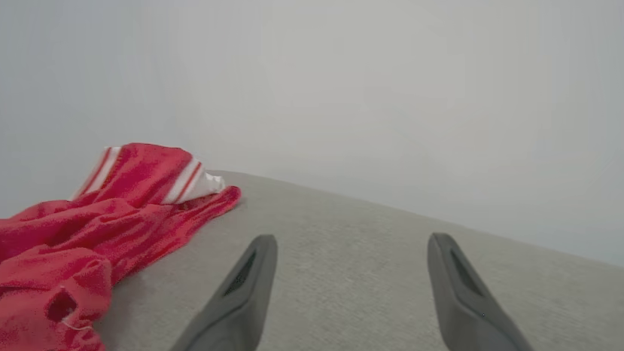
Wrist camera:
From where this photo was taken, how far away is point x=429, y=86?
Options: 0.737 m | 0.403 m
0.403 m
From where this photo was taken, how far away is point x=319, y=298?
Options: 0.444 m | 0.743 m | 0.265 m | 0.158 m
0.265 m
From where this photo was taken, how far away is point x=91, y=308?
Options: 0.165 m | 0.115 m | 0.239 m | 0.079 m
0.239 m
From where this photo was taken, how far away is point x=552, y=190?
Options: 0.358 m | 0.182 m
0.358 m
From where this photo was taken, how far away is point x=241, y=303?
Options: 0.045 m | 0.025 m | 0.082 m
0.082 m
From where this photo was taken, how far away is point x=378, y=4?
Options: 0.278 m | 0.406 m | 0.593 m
0.406 m
